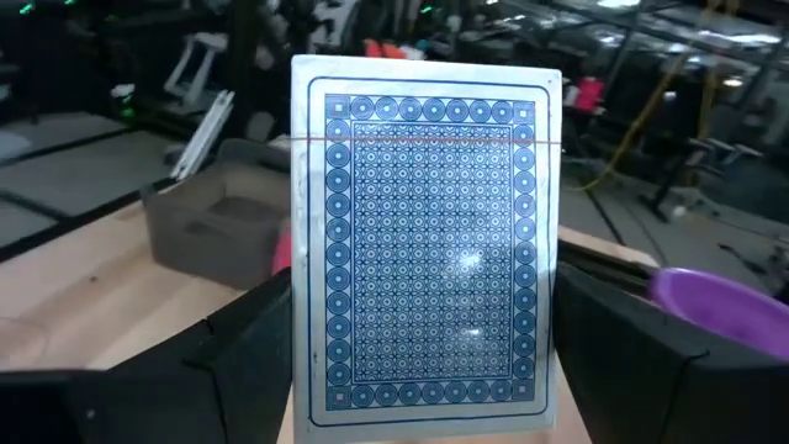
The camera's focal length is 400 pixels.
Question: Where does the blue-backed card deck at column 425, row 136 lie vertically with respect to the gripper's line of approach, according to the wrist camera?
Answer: Looks like 4.0 cm up.

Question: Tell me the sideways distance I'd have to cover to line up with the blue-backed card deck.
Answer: About 0.2 cm to the left, I think.

